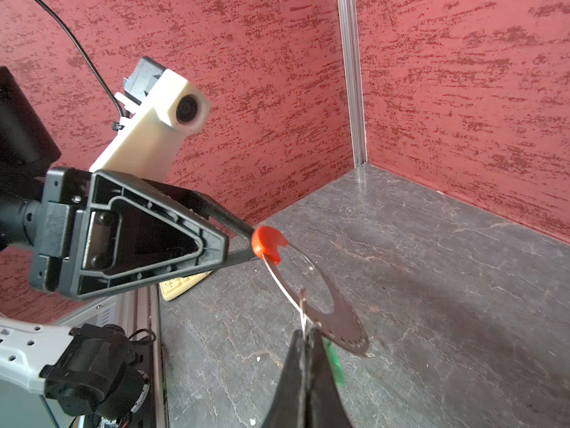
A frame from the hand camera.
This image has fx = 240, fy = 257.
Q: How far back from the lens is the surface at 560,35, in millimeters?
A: 317 mm
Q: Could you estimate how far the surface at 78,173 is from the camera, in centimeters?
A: 14.5 cm
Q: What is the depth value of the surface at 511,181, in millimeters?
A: 459 mm
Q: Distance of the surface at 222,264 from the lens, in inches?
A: 5.1 in
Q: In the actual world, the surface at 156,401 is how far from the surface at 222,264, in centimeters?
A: 42.1 cm
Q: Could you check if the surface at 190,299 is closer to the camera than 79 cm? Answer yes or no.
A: yes
